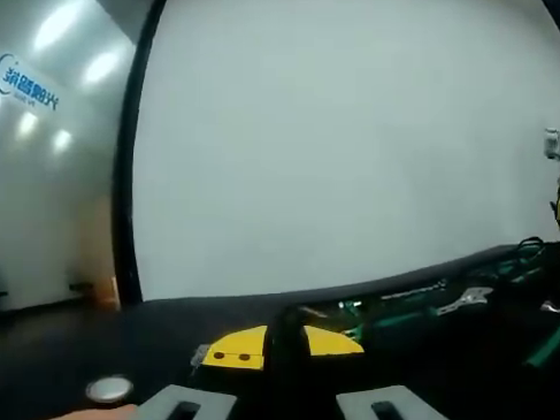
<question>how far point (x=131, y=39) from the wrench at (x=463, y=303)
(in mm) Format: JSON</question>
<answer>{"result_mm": 1244}</answer>
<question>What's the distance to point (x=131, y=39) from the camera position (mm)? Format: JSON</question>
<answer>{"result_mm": 677}</answer>
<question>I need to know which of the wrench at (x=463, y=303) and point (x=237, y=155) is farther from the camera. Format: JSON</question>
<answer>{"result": "point (x=237, y=155)"}</answer>
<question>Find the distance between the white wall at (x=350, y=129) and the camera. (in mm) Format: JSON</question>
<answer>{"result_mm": 654}</answer>
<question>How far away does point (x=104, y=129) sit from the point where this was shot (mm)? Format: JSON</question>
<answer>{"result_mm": 600}</answer>
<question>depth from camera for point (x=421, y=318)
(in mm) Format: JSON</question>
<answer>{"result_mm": 201}</answer>
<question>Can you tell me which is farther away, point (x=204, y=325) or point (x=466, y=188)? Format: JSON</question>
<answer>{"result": "point (x=466, y=188)"}</answer>
